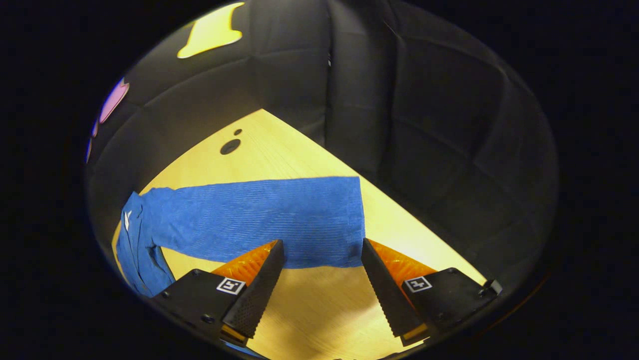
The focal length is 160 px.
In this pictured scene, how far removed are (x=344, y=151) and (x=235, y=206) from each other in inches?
21.29

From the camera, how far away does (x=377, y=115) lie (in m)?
0.452

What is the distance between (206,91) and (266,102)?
19.8cm

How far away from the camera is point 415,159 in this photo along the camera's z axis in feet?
1.439

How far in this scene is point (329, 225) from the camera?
0.565 ft

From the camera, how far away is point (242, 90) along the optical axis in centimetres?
33.1

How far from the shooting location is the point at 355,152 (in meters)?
0.626

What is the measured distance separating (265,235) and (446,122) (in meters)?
0.461

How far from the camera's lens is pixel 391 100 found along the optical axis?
0.384 metres

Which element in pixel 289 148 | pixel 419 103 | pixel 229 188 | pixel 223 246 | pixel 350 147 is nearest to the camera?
pixel 223 246

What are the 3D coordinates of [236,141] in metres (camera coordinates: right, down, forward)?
(-0.179, -0.104, 0.299)

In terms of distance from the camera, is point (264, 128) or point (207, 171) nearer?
point (207, 171)

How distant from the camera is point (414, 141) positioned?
40.5 centimetres

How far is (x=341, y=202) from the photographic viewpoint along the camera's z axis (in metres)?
0.190

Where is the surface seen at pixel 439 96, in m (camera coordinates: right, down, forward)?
(0.286, -0.239, 0.246)

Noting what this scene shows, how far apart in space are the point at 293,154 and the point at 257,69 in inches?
12.95

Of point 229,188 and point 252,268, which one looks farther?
point 229,188

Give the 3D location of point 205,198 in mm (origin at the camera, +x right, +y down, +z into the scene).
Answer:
(-187, 27, 212)

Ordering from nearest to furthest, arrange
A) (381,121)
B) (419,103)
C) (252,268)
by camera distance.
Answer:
(252,268) → (419,103) → (381,121)

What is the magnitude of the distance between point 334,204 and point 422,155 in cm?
38.4

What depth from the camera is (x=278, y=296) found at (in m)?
0.123

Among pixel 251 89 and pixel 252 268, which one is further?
pixel 251 89

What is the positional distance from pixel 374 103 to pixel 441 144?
0.249 meters
